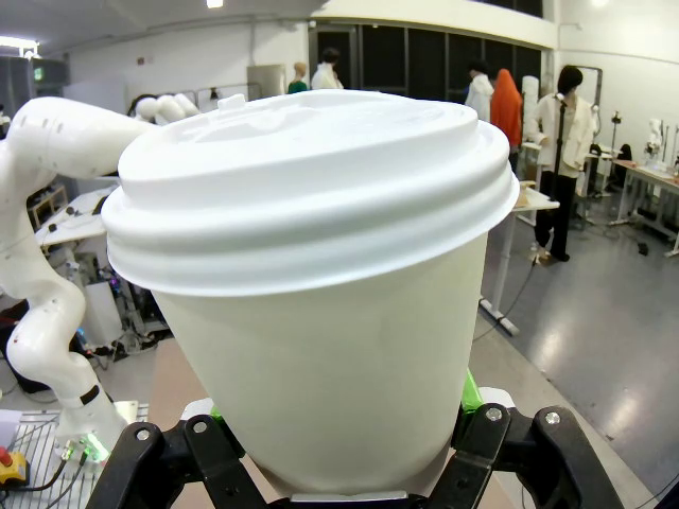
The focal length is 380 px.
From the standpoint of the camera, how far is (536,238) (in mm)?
3227

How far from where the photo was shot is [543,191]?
2.856m

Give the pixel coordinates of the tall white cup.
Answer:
(318, 319)

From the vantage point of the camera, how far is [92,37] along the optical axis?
391.1 cm

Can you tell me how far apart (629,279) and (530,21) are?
5.134m

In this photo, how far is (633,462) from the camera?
126.9 centimetres

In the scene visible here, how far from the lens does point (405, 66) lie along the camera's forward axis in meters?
5.471

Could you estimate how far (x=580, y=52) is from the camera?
4.706m

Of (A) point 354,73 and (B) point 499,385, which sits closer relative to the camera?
(B) point 499,385

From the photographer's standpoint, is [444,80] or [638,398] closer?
[638,398]

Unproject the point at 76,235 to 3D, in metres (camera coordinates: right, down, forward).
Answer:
(-1.447, -0.147, 1.774)

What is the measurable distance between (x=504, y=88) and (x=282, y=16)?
131.44 inches

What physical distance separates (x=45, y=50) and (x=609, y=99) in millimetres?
8203

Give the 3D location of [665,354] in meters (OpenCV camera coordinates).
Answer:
(2.174, 0.615, 1.851)

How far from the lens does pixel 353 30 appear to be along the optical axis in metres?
5.093

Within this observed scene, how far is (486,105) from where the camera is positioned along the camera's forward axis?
10.296 ft

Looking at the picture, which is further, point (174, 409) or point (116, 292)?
point (116, 292)

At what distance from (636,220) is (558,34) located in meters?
3.642
